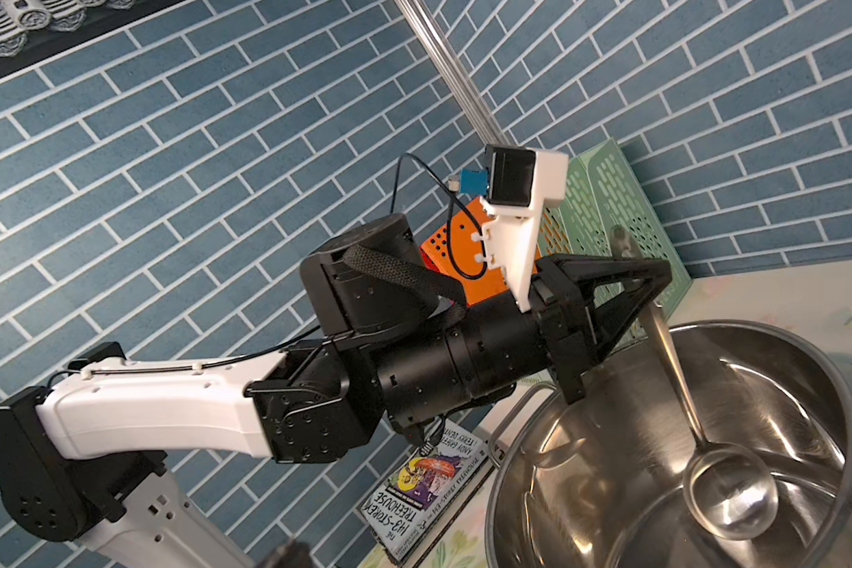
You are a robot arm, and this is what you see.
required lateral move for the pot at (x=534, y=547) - Right
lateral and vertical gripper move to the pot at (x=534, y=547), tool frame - Right by 4 cm, down by 25 cm
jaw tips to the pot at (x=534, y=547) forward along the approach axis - 18 cm
